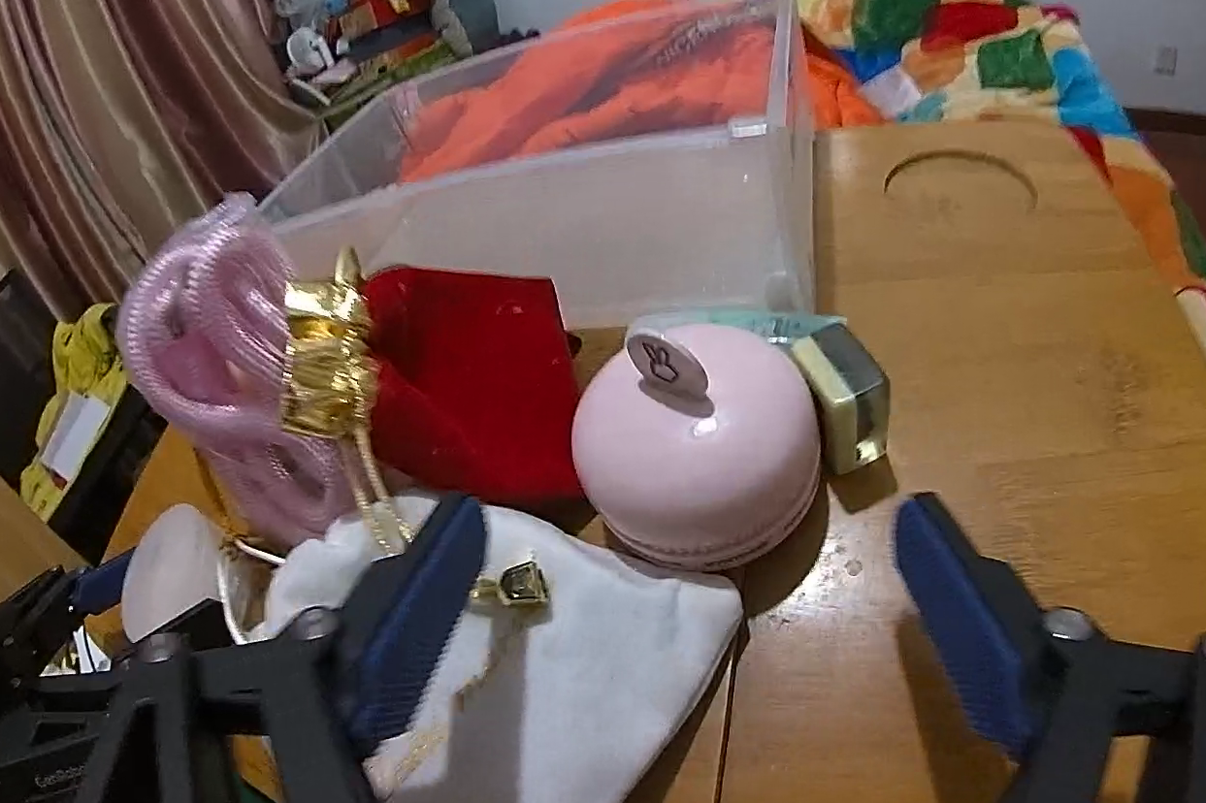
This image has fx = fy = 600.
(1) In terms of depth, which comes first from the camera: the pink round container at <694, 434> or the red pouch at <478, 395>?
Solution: pink round container
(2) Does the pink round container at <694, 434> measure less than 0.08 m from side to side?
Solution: yes
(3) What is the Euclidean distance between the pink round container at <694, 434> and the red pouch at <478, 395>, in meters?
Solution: 0.066
